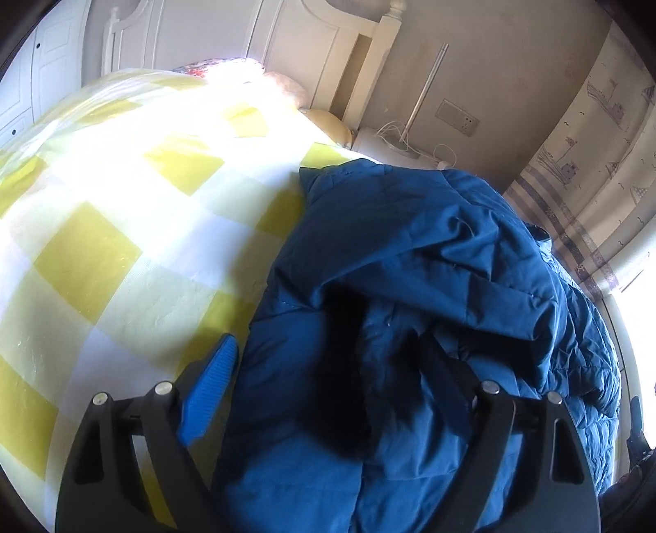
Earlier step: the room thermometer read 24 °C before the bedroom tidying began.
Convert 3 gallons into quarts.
12 quarts
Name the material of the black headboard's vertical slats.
The headboard is white, not black; it looks like painted wood.
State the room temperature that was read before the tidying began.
24 °C
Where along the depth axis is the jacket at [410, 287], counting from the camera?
0.104 meters
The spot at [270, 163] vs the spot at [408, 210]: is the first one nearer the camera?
no
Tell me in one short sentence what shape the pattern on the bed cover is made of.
The pattern is made of squares laid out in a checked grid.
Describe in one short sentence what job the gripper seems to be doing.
It seems to be handling or folding a puffy quilted item beside a bed.
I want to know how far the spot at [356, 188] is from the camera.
0.153 meters
